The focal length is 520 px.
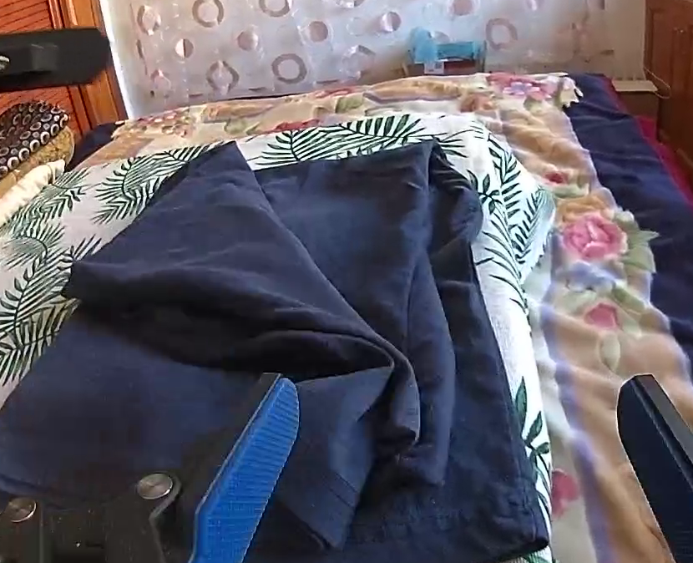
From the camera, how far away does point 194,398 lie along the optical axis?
24.5 centimetres

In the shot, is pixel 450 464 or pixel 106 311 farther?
pixel 106 311

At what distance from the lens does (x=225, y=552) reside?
7.8cm

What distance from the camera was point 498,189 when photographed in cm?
39.5

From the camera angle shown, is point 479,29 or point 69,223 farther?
point 479,29

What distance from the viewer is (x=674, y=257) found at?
0.655 meters

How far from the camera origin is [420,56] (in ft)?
6.281

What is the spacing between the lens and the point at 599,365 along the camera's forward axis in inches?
21.42

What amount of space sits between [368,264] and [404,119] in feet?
0.882

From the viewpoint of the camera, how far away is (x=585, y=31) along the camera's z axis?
178.9 cm

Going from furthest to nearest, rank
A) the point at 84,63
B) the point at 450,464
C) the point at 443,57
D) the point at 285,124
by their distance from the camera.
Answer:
the point at 443,57, the point at 285,124, the point at 450,464, the point at 84,63

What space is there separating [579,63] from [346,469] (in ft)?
7.114

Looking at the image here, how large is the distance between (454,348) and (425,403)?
0.124 ft

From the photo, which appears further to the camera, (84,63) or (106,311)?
(106,311)

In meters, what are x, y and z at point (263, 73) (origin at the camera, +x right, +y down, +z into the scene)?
(-0.397, -0.898, 2.158)

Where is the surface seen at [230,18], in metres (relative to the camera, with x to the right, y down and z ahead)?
(-0.556, -1.112, 2.025)

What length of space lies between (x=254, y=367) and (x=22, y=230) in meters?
0.426

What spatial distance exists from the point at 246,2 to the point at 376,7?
0.566m

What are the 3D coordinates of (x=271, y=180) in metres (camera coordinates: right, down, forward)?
(-0.065, -0.084, 0.431)

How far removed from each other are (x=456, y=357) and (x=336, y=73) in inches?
82.44

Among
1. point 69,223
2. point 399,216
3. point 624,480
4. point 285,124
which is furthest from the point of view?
point 285,124

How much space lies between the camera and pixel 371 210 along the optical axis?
0.350 metres

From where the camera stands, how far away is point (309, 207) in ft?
1.251
